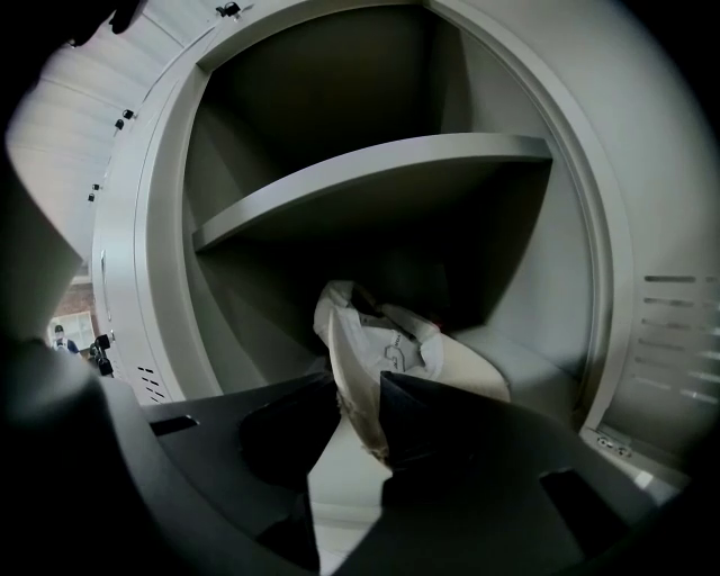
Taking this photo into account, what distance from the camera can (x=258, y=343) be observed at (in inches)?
7.10

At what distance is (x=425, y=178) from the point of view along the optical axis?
13.0 centimetres

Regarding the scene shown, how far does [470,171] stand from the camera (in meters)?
0.123

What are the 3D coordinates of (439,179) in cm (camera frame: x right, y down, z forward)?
(7.3, -10.1, 13.4)

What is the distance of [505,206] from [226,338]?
0.343 meters

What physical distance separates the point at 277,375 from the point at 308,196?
21.1cm

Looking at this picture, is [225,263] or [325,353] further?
[325,353]

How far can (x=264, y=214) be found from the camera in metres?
0.105

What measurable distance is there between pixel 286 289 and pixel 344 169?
0.734 feet

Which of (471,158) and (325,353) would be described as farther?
(325,353)

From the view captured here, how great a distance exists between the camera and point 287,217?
15.3 cm

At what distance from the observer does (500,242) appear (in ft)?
0.616

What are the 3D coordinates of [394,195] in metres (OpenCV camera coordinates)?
(0.034, -0.094, 0.157)

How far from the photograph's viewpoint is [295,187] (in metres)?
0.098

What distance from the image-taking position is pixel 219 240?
0.379 feet

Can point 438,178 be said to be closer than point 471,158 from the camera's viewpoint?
No

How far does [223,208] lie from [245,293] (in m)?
0.105
